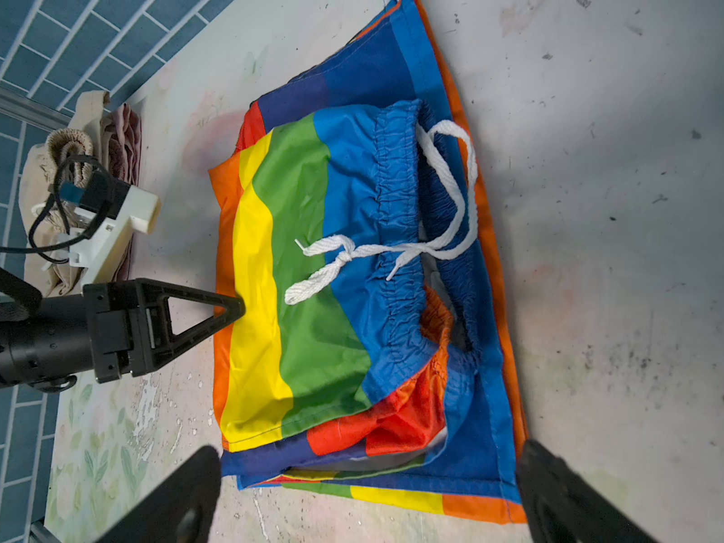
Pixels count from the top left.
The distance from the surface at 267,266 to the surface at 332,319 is 8 cm.
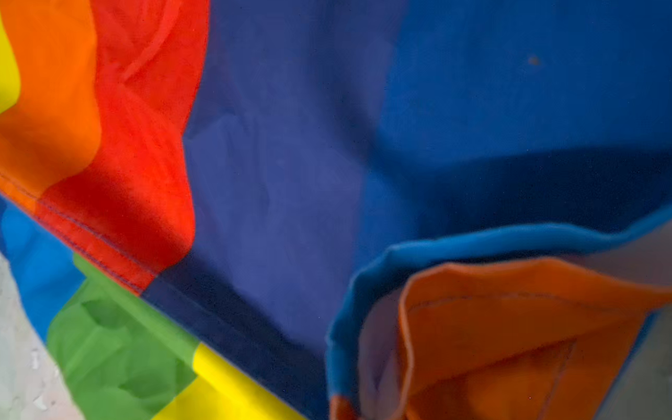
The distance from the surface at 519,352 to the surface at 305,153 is 8 cm.
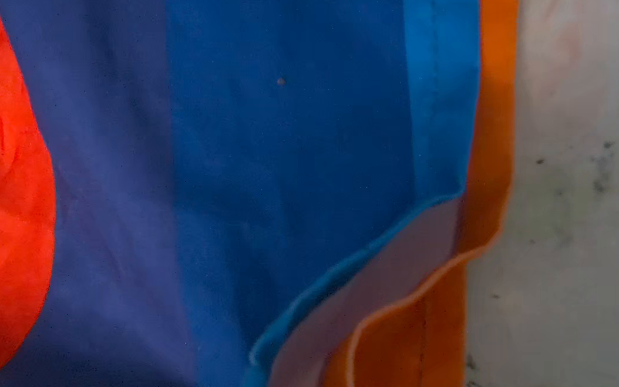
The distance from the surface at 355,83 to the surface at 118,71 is 8 cm.
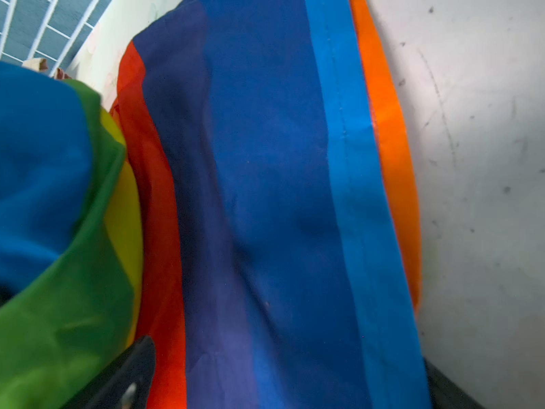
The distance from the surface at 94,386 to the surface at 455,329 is 12 cm.
